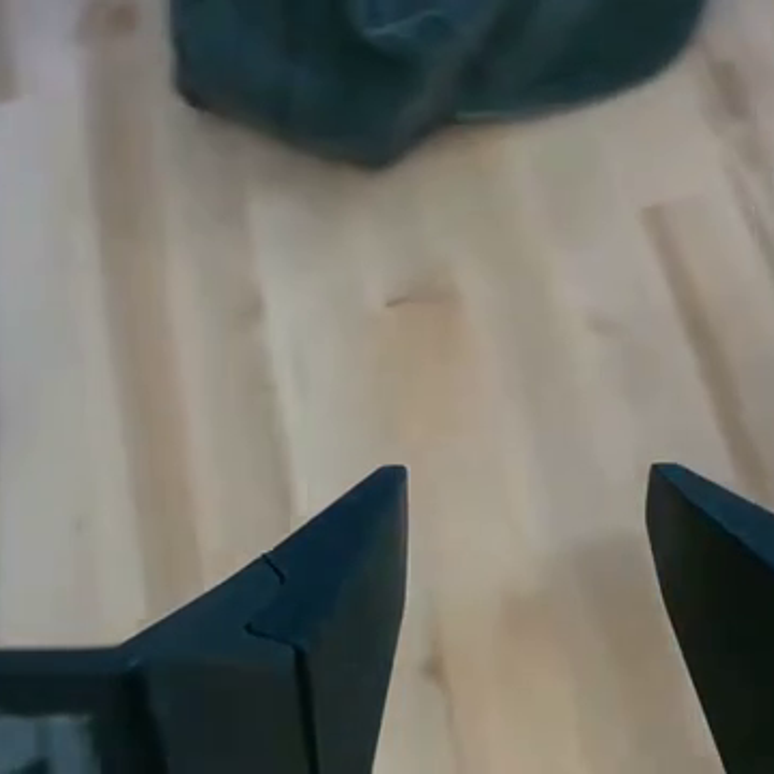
> L/R offset to the hat from the tips?
2.9 cm left
> what depth is the hat at
30.0 cm
> In the gripper's own coordinates, how far up or down is the hat from its approach axis?
8.1 cm up
